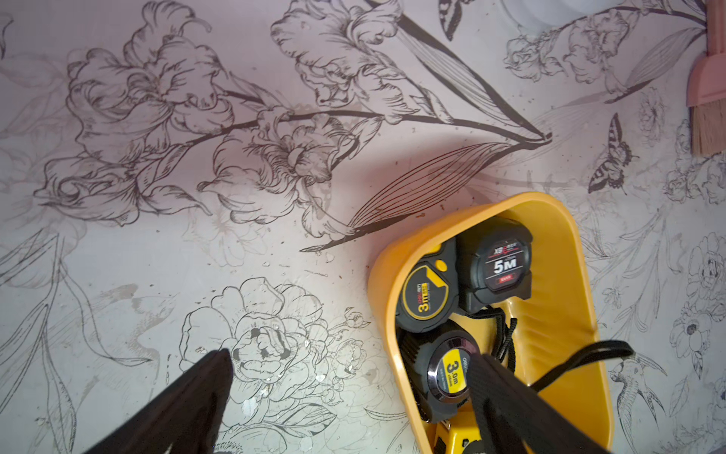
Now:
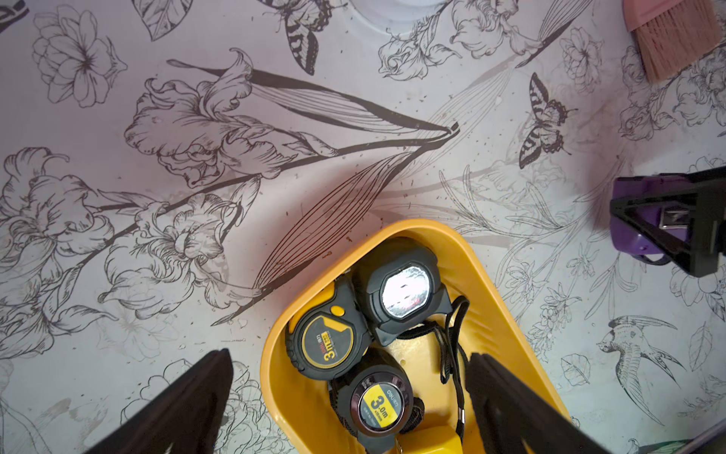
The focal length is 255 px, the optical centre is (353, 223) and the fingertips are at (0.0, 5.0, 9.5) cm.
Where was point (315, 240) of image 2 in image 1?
[414, 198]
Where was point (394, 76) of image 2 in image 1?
[514, 71]
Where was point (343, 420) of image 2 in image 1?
[417, 377]
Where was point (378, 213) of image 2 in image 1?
[472, 191]
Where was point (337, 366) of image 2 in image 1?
[426, 320]
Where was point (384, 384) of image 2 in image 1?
[463, 351]
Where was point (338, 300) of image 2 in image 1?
[443, 255]
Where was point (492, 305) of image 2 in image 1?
[578, 301]
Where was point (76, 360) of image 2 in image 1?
[156, 245]
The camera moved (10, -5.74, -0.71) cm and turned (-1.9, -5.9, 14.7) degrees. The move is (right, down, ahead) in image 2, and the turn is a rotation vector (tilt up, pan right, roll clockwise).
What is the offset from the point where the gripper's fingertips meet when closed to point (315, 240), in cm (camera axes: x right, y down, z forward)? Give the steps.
Match in image 1: (414, 198)
Lens distortion: small
With the camera's turn undone = (414, 198) rotated by (1.9, 5.9, -14.7) degrees = (433, 170)
Parallax in x = 433 - 315 = 118 px
Pixels from centre = 433 - 353 = 80 px
Depth = (focal length * move right - pixels from centre * move ahead) / parallax = (255 * 10 - 80 * (-0.71)) / 118 = (2550 - (-56.8)) / 118 = 2606.8 / 118 = 22.1 cm
Right of the camera = (x - centre x) * depth / focal length = (315 - 353) * 22.1 / 255 = -3.3 cm
Down from the camera = (y - centre y) * depth / focal length = (240 - 223) * 22.1 / 255 = 1.5 cm
Offset = (right, down, depth) - fingertips = (-3.3, 1.5, 22.1) - (0.0, 5.0, 9.5) = (-3.3, -3.5, 12.6) cm
Would closing now pinch that exact spot? no
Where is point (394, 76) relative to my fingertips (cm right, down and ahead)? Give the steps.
Match in image 1: (514, 71)
Lens distortion: small
With the camera's turn undone = (514, 71) rotated by (1.9, 5.9, -14.7) degrees = (507, 6)
Parallax in x = 507 - 394 = 113 px
Pixels from centre = 507 - 353 = 154 px
Depth = (focal length * move right - pixels from centre * move ahead) / parallax = (255 * 10 - 154 * (-0.71)) / 113 = (2550 - (-109.34)) / 113 = 2659.34 / 113 = 23.5 cm
Right of the camera: about 3.8 cm
Down from the camera: about -12.6 cm
Offset = (right, down, depth) - fingertips = (3.8, -12.6, 23.5) - (0.0, 5.0, 9.5) = (3.8, -17.6, 14.0) cm
Would closing now pinch that exact spot? no
